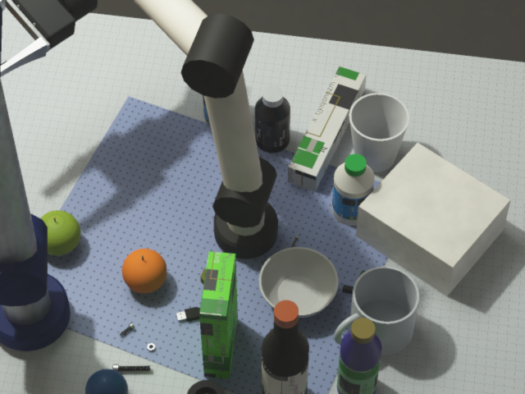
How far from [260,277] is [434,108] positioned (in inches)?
16.58

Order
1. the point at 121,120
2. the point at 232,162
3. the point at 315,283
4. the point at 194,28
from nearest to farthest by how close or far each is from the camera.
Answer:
1. the point at 194,28
2. the point at 232,162
3. the point at 315,283
4. the point at 121,120

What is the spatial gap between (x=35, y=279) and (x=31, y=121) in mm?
427

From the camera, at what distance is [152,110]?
7.206 ft

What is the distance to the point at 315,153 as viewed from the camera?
82.79 inches

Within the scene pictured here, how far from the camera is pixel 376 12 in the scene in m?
3.15

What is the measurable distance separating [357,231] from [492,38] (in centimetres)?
117.4

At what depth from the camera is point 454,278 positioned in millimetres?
1985

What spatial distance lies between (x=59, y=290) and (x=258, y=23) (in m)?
1.29

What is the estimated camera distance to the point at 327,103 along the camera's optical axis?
84.80 inches

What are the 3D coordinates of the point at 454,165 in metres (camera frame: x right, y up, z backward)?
(0.272, 0.045, -2.041)

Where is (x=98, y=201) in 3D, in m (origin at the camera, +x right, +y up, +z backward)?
(-0.239, -0.007, -2.102)

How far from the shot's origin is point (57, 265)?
6.695 ft

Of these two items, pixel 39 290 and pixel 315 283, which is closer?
pixel 39 290

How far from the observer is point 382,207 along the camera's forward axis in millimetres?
2002

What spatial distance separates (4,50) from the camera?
7.432ft

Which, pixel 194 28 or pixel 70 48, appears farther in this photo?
pixel 70 48

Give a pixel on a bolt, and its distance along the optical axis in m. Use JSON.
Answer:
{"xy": [130, 368], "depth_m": 1.941}

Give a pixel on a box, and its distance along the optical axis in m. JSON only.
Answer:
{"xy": [326, 129], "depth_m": 2.127}
